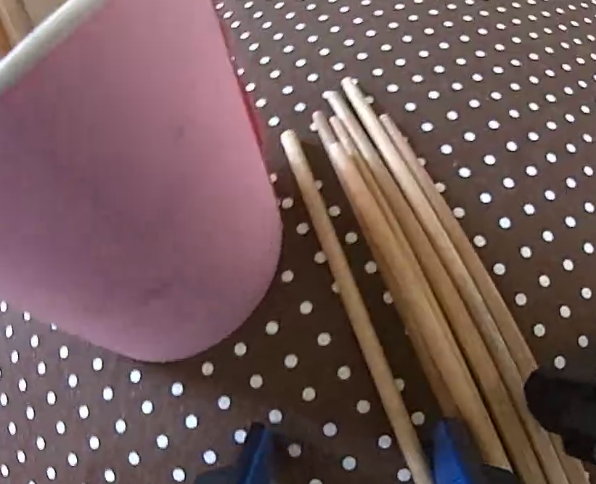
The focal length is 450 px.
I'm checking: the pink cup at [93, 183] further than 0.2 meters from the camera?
No.
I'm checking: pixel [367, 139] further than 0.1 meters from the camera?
Yes.
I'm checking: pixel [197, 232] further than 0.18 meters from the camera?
No.
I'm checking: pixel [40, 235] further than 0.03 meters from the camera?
Yes.
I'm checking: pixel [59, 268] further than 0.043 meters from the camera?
Yes.
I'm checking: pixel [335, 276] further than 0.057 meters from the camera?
Yes.
